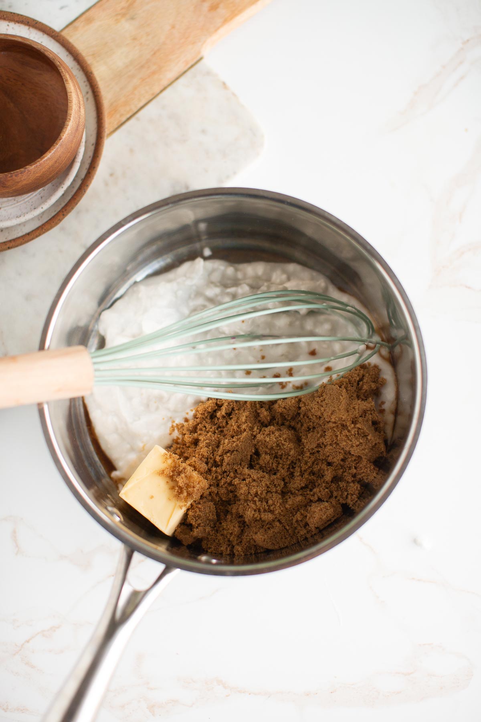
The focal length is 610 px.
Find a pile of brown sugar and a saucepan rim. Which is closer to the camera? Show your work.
Pile of brown sugar: pixel (281, 463), depth ≈ 32.8 cm
Saucepan rim: pixel (350, 523), depth ≈ 29.2 cm
Comparison: 29.2 < 32.8
Answer: saucepan rim
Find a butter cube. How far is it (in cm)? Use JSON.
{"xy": [163, 489], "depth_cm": 32.4}
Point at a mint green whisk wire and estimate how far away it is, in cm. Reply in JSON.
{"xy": [216, 318], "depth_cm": 34.0}
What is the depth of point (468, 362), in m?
0.394
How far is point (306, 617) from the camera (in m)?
0.387
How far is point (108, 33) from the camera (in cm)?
37.5
